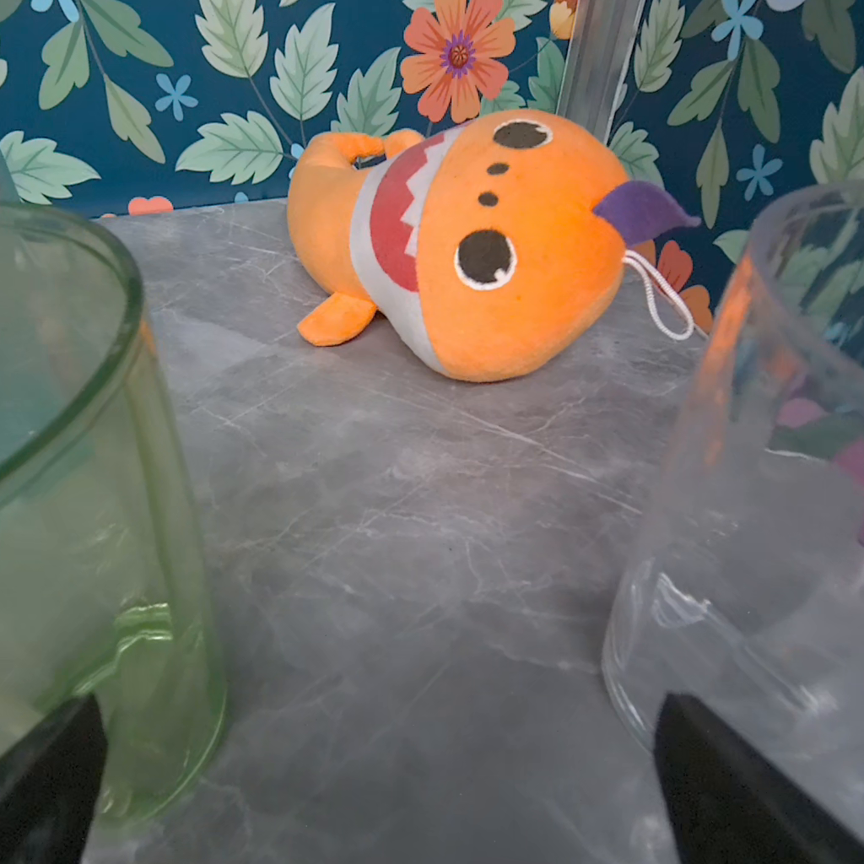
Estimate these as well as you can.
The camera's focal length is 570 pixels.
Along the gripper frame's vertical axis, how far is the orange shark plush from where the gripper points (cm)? 4.3 up
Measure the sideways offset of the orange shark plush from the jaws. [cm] 4.3 to the right
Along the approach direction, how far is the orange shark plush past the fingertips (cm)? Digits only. 16.9
